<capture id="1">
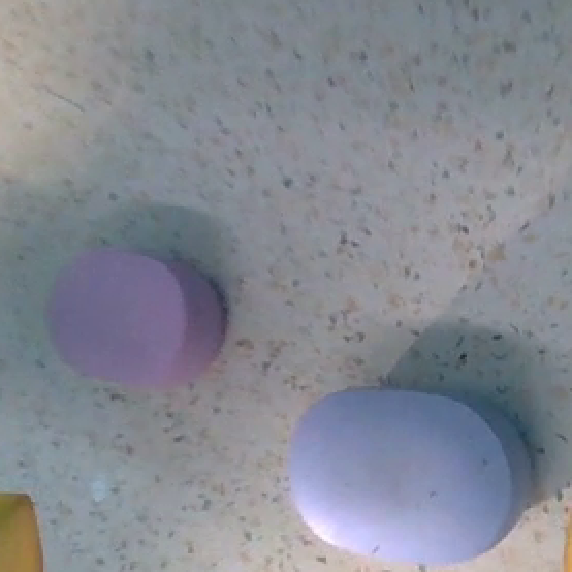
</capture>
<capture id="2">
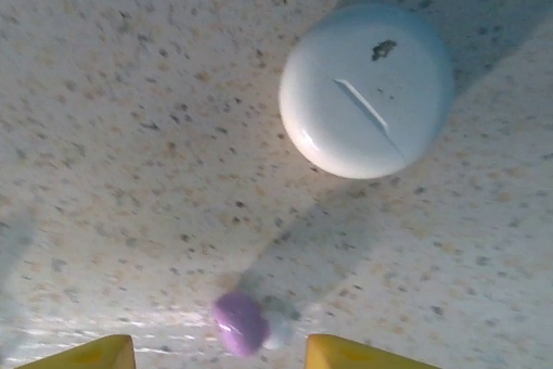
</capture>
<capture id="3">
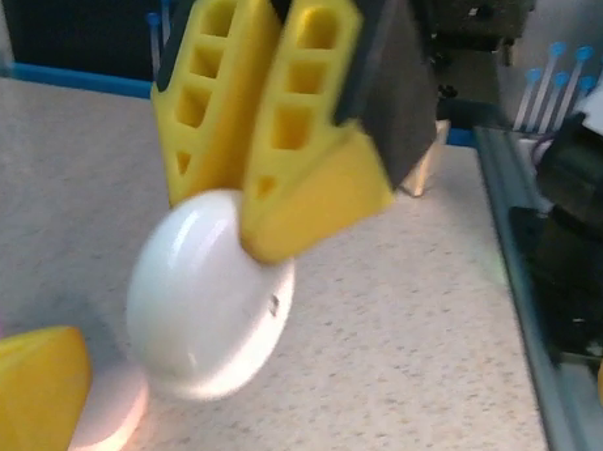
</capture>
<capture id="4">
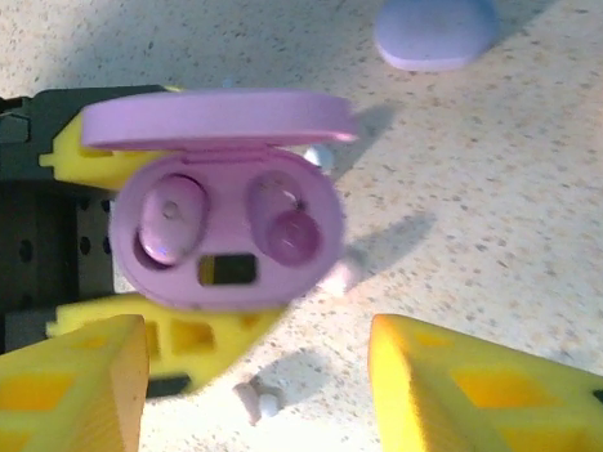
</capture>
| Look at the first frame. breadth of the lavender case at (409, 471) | 4.1 cm |
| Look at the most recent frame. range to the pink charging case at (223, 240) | 12.4 cm |
